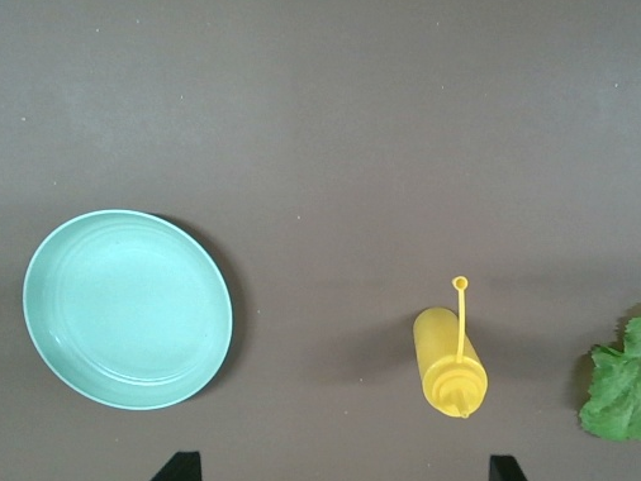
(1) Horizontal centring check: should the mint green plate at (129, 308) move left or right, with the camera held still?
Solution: right
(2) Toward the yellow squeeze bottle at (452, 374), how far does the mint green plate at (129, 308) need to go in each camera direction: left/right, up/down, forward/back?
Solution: right by 301 millimeters; down by 41 millimeters; back by 136 millimeters
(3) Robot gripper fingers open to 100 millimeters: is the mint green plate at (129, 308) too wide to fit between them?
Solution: yes
